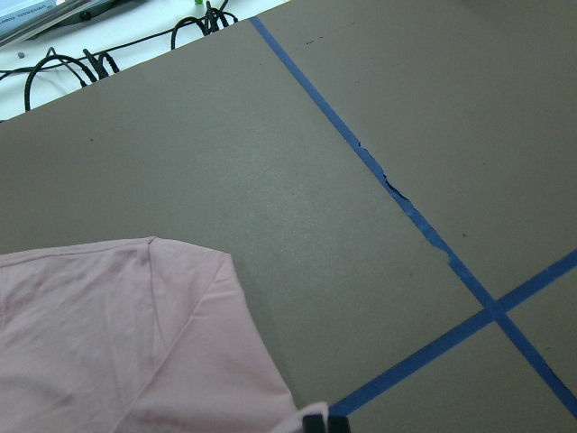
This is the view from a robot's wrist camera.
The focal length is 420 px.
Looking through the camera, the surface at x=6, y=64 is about 65 centimeters away.
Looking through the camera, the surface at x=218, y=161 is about 39 centimeters away.
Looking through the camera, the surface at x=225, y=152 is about 39 centimeters away.
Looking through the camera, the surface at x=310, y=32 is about 47 centimeters away.
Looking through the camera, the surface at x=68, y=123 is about 43 centimeters away.
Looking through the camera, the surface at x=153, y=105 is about 43 centimeters away.
